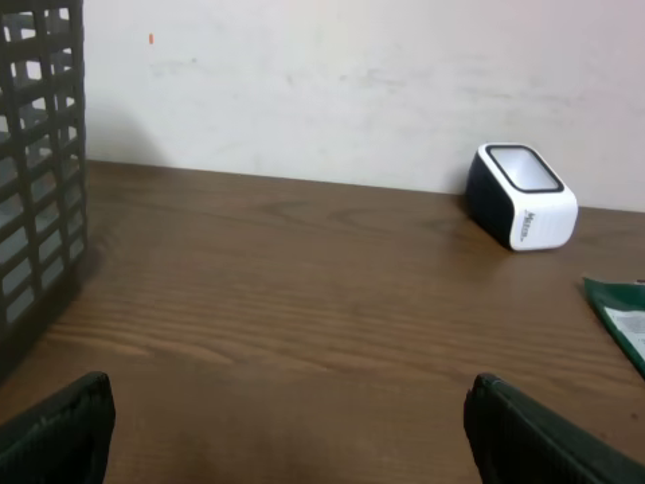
- Determine whether the scanner at (522, 196) is narrower than 5 cm. Yes or no?
- no
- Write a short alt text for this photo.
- A robot gripper's view of a wooden table with a small white and black device, a dark basket and part of a green packet.
- At what distance from the camera does the scanner at (522, 196) appear? Report lengths in cm.
- Roughly 47.0 cm.
- In the real world, how long is the scanner at (522, 196)? Report lengths in cm.
- Probably 14.3 cm.
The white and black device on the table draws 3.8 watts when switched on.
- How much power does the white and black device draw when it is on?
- 3.8 watts
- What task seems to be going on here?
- Unclear; the gripper isn't holding anything visible
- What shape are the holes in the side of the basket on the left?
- Roughly rectangular
